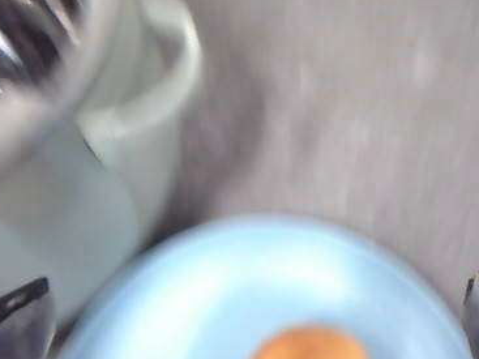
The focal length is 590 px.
Homework: in the wrist camera image, how far above or below the gripper axis is the plate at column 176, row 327? In mm, please.
Answer:
down by 111 mm
Along the hand's own axes, what displacement gets it to the handle at column 112, row 127? In mm, please.
Answer:
left by 59 mm / up by 7 mm / forward by 114 mm
Estimate the left/right move needed to align the gripper with the plate. In mm, please.
Answer:
left by 44 mm
What is the depth value of the plate? In mm, please.
Answer:
309 mm
